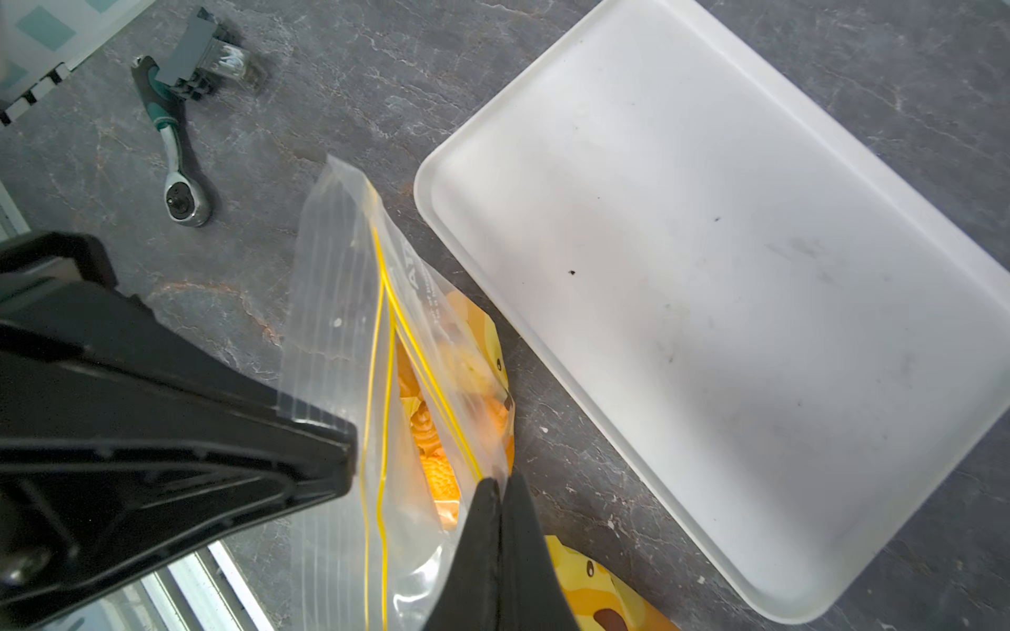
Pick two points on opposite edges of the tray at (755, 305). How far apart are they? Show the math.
Physical size: about 27.6 cm
Opposite edges: (589, 416), (878, 159)
Size in the image = sqrt((878 - 589)^2 + (416 - 159)^2) = 387 px
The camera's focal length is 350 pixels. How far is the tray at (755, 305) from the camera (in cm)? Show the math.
Depth = focal length * physical size / size in the image = 350 * 27.6 / 387 = 25.0 cm
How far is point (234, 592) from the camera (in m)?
0.248
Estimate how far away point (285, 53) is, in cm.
31.4
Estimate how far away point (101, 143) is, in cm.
30.9
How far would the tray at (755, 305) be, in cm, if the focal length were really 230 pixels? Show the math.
Depth = focal length * physical size / size in the image = 230 * 27.6 / 387 = 16.4 cm
